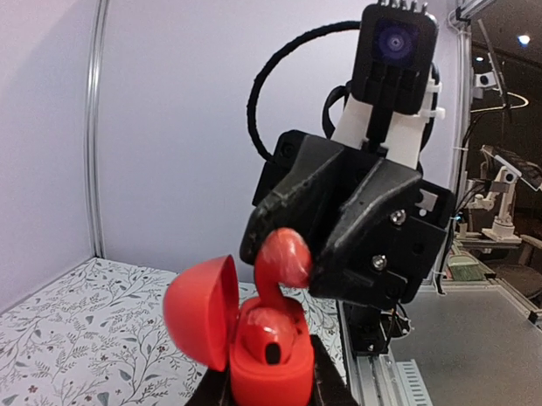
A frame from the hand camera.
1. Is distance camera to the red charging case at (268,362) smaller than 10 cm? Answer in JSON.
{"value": true}
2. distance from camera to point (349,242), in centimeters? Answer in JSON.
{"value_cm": 8}
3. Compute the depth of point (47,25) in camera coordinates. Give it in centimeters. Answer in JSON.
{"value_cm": 51}
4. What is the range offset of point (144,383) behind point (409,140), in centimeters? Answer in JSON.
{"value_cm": 23}
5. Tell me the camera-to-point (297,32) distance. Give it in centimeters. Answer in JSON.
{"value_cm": 65}
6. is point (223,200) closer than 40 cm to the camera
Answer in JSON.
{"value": false}
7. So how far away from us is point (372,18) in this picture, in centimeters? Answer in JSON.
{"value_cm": 11}
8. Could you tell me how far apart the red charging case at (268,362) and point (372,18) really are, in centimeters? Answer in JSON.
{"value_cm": 14}
